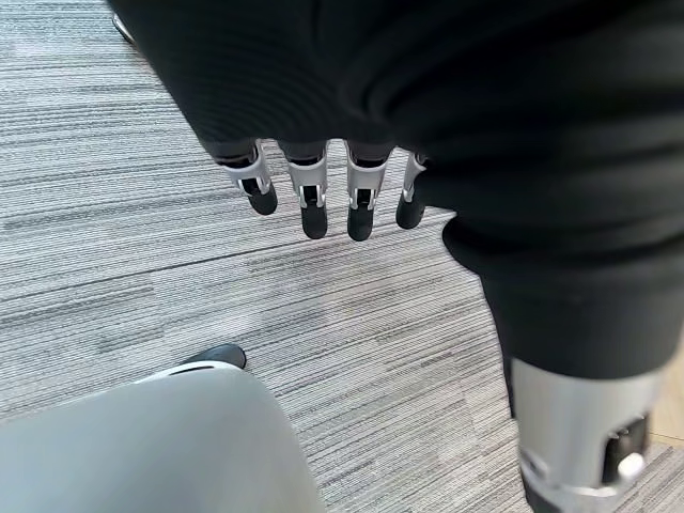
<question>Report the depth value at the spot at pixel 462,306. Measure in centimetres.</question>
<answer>Approximately 71.9 cm</answer>
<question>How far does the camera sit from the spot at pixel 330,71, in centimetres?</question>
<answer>Approximately 6.5 cm</answer>
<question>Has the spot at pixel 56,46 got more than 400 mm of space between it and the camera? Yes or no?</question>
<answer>Yes</answer>
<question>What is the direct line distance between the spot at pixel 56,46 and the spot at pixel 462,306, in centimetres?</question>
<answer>Approximately 93.9 cm</answer>
